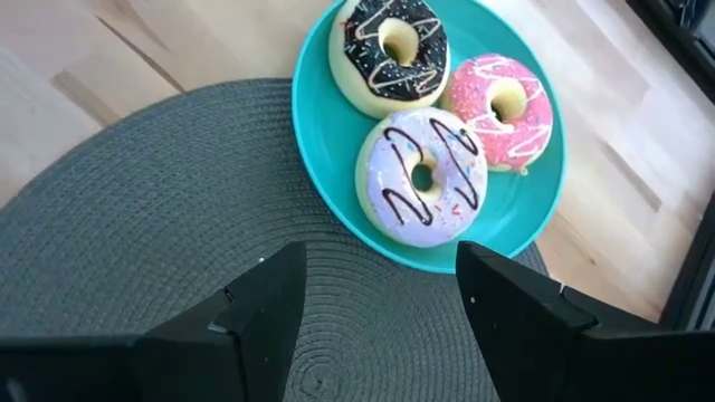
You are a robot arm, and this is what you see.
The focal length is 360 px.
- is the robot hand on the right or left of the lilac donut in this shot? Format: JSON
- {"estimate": "left"}
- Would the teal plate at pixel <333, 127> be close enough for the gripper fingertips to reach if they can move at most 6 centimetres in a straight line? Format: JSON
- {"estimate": false}
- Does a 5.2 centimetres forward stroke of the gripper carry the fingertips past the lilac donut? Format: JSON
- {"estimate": false}
